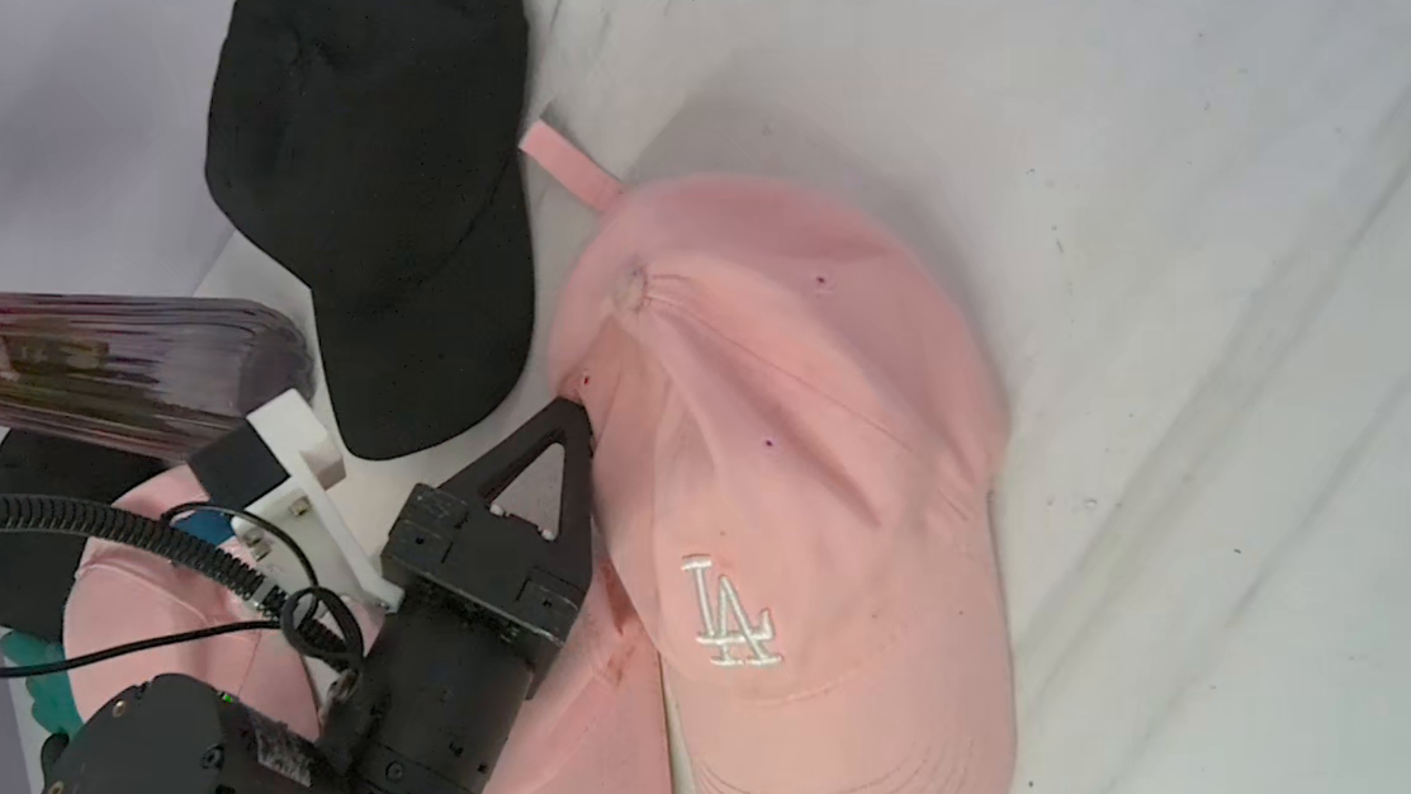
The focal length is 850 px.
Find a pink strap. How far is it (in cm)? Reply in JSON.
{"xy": [567, 162], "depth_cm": 43.2}
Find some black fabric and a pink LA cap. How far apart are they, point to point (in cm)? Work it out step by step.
Black fabric: pixel (373, 67), depth: about 40.1 cm
Pink LA cap: pixel (761, 348), depth: about 28.2 cm
Gap in the image plane: about 21.4 cm
Depth gap = 40.1 - 28.2 = 11.9 cm
Distance = sqrt(gap in the image plane^2 + depth gap^2) = sqrt(21.4^2 + 11.9^2) = 24.5 cm
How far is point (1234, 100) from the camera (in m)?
0.270
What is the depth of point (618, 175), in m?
0.414
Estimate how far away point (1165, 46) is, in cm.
28.2
